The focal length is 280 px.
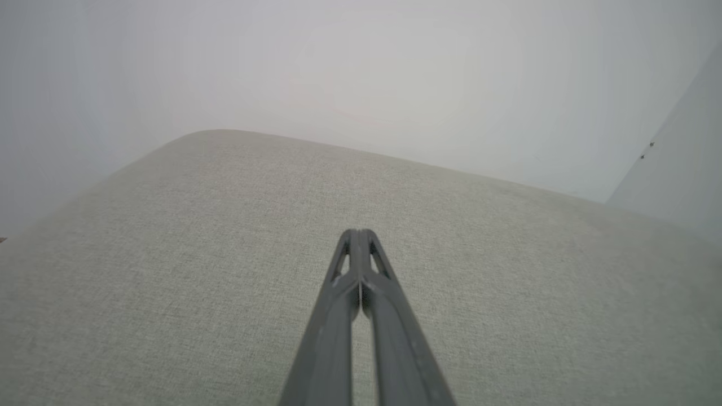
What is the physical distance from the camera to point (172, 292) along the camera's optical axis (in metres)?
0.217

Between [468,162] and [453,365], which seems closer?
[453,365]

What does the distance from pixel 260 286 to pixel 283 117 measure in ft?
1.768

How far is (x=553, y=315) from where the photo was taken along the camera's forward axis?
0.839 feet

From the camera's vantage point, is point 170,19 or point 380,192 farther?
point 170,19

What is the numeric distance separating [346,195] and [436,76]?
419 millimetres

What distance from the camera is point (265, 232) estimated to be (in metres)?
0.284

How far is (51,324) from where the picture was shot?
0.184 metres

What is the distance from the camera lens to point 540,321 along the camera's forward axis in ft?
0.817

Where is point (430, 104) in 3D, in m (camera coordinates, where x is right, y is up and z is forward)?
(0.165, 0.206, 0.661)

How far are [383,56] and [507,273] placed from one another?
20.15 inches

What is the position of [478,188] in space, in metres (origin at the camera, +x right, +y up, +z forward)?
(0.194, 0.006, 0.458)

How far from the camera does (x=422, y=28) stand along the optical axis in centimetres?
57.9

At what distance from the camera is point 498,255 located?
0.308 m

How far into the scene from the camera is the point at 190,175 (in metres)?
0.363

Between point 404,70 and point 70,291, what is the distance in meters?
0.635

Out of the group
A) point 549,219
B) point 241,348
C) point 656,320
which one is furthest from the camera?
point 549,219

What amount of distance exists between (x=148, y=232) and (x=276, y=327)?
16.4 centimetres

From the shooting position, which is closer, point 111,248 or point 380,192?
point 111,248

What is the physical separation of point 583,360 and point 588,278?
11.1cm

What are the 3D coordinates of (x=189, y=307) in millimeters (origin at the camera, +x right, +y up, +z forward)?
(-130, -89, 210)

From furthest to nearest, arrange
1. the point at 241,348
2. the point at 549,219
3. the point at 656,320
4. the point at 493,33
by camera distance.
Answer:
1. the point at 493,33
2. the point at 549,219
3. the point at 656,320
4. the point at 241,348

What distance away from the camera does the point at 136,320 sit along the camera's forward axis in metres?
0.196
